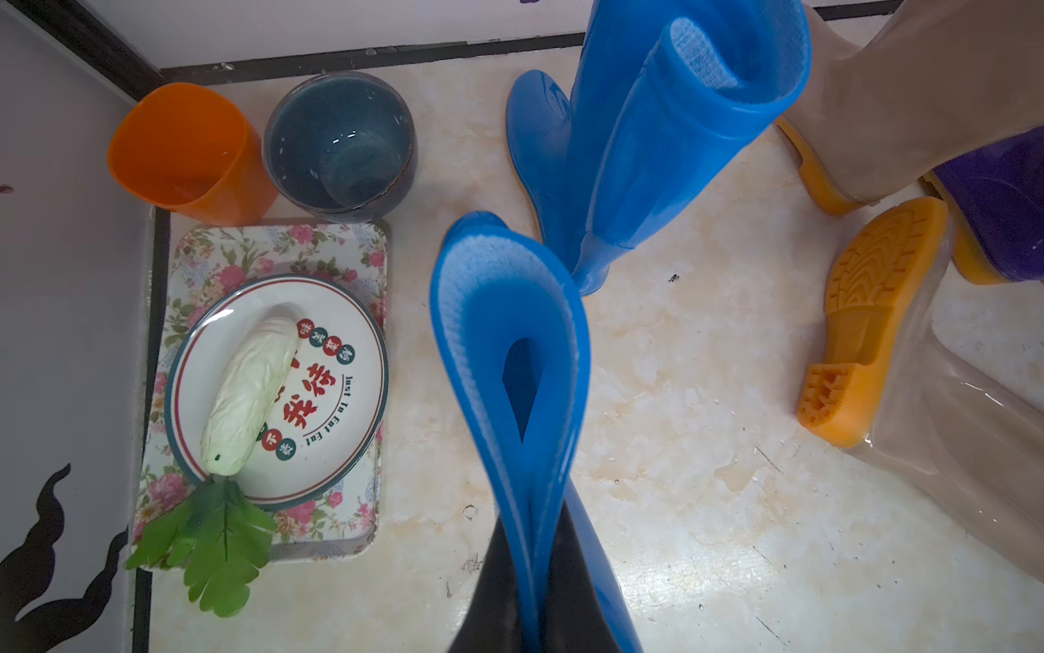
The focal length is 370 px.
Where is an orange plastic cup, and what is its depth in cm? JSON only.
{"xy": [186, 161], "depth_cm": 36.7}
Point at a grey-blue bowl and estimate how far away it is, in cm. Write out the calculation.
Location: (339, 151)
Endpoints: (333, 74), (345, 222)
Span in the image = √((345 - 333)² + (222 - 74)²) = 148 px
Real span ≈ 14.1 cm
Depth = focal length × real span / span in the image = 370 × 14.1 / 148 = 35.2 cm
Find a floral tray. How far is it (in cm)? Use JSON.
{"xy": [328, 527], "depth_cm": 33.6}
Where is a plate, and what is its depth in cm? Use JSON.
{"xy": [328, 409], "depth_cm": 34.9}
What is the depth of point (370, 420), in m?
0.341
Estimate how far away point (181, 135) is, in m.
0.356
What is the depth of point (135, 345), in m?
0.394
